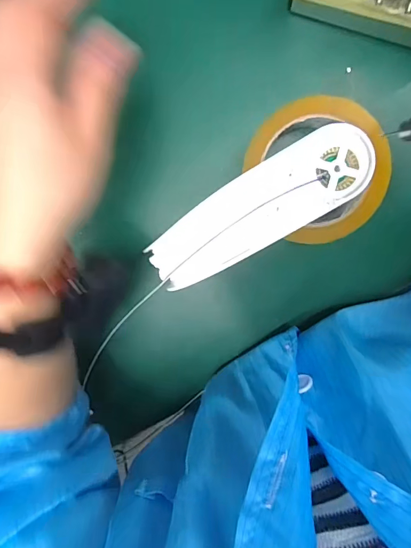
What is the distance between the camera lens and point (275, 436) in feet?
0.69

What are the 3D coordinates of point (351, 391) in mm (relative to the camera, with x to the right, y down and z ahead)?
(99, 80, 250)

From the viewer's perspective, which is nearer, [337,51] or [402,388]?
[402,388]

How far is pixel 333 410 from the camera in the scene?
0.25 m

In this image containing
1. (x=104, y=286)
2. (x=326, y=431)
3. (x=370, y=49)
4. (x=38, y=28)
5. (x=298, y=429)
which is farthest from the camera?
(x=104, y=286)

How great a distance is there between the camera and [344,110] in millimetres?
261

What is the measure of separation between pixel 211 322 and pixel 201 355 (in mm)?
35

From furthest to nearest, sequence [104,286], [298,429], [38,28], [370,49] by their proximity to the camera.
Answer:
[104,286] > [370,49] > [298,429] > [38,28]

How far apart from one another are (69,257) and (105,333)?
5.53 inches

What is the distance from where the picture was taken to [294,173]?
0.25 meters

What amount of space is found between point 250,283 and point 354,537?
0.21m

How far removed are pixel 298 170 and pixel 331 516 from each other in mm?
206

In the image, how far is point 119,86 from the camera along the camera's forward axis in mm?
207

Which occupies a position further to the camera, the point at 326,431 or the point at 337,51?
the point at 337,51

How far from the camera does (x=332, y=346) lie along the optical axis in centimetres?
28.4

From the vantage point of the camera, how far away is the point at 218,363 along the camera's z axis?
1.175 feet

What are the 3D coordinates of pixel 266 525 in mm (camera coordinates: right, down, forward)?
(29, 119, 175)

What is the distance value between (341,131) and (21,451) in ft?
1.03

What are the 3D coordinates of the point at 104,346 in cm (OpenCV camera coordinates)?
(-10.1, 7.3, 37.1)

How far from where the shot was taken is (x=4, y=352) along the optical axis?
23.7 cm

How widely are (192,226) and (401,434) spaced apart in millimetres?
186

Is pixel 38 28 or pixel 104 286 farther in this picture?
pixel 104 286

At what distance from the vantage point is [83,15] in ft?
0.65
